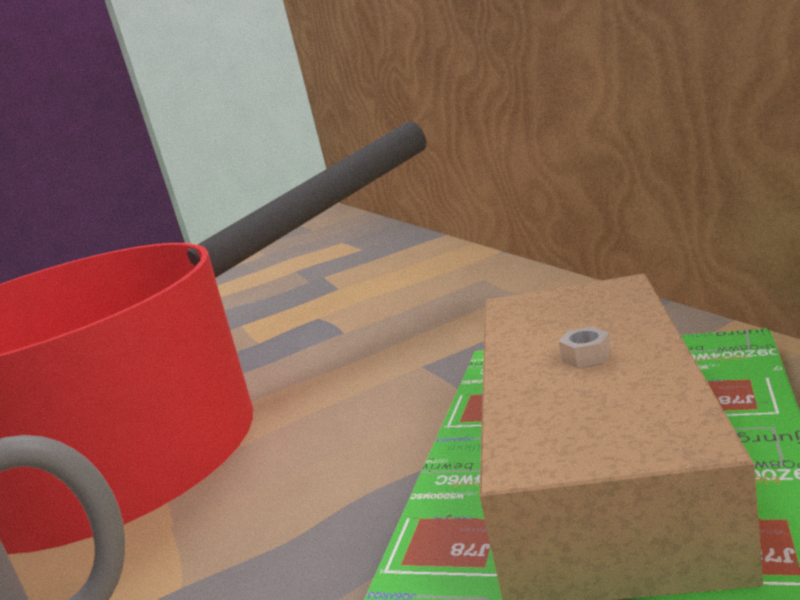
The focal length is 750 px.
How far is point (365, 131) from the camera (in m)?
0.786
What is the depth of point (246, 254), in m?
0.439
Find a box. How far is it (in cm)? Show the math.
Pixel: (608, 455)
Edge pixels: (481, 450), (732, 427)
Span in the image = √((732 − 481)² + (450 − 427)²) = 252 px
Physical span ≈ 7.4 cm
Distance from the camera = focal length × physical span ÷ span in the image = 750 × 7.4 ÷ 252 = 22.0 cm
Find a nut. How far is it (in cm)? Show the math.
Pixel: (585, 347)
Edge pixels: (560, 351), (610, 343)
Span in the image = √((610 − 560)² + (351 − 343)²) = 51 px
Physical span ≈ 1.8 cm
Distance from the camera = focal length × physical span ÷ span in the image = 750 × 1.8 ÷ 51 = 26.5 cm
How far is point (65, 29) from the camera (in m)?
3.002
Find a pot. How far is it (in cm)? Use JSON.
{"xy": [143, 359], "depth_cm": 34.0}
